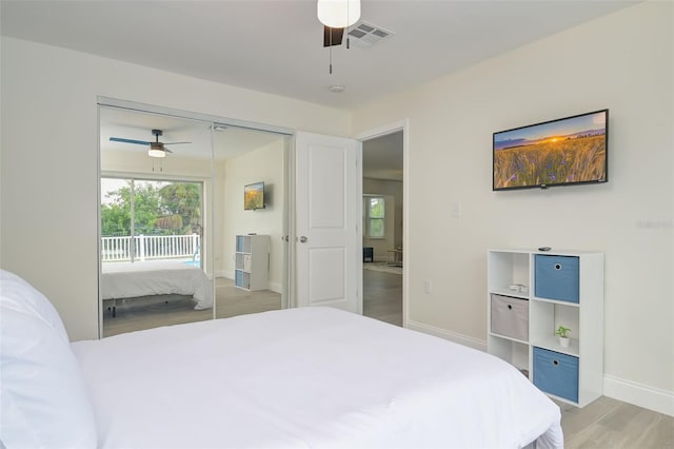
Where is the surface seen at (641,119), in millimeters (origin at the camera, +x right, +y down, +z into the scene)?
(1960, -674, 2428)

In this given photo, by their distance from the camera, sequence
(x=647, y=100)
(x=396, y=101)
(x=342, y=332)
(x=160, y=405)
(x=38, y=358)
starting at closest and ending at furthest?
1. (x=38, y=358)
2. (x=160, y=405)
3. (x=342, y=332)
4. (x=647, y=100)
5. (x=396, y=101)

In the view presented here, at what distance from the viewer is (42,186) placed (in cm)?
304

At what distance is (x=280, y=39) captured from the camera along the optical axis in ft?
9.64

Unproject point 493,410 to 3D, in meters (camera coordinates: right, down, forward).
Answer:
(0.54, 0.64, 1.29)

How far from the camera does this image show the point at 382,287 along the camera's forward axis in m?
6.95

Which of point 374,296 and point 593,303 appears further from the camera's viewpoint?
point 374,296

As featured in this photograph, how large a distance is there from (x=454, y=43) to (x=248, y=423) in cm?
303

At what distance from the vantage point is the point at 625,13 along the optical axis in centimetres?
249

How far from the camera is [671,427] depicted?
2.15 m

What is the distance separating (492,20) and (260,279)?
132 inches

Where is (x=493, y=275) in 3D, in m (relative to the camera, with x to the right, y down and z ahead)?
(1.24, 0.40, 2.98)

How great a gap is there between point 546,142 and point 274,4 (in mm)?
2148

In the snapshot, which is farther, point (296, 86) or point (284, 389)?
point (296, 86)

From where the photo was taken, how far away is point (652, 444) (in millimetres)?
1990

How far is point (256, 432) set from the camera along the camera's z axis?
3.17 ft

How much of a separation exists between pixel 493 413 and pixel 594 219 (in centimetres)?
196

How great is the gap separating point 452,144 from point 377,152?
3.92 m

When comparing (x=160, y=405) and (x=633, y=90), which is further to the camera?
(x=633, y=90)

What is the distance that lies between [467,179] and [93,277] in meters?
3.42

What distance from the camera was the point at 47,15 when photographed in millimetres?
2613

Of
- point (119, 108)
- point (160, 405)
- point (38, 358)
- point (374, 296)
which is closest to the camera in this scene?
point (38, 358)

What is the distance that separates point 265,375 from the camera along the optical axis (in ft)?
4.34
